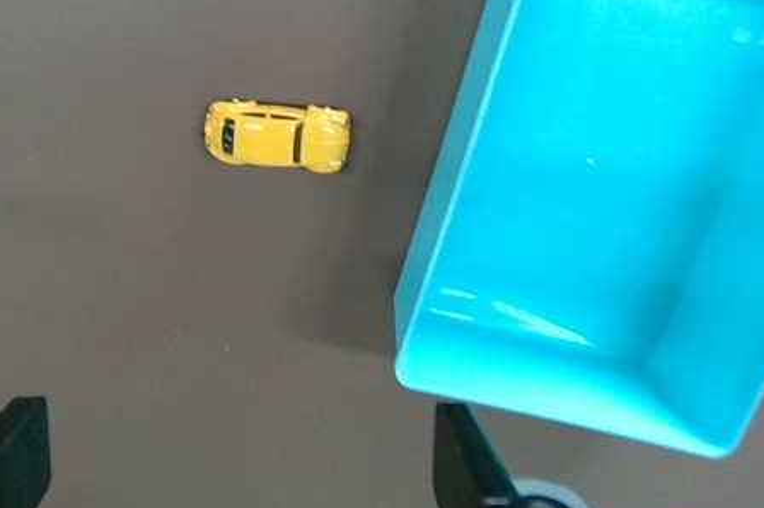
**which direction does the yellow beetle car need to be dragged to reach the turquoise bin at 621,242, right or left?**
right

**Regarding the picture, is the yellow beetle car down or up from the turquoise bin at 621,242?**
up

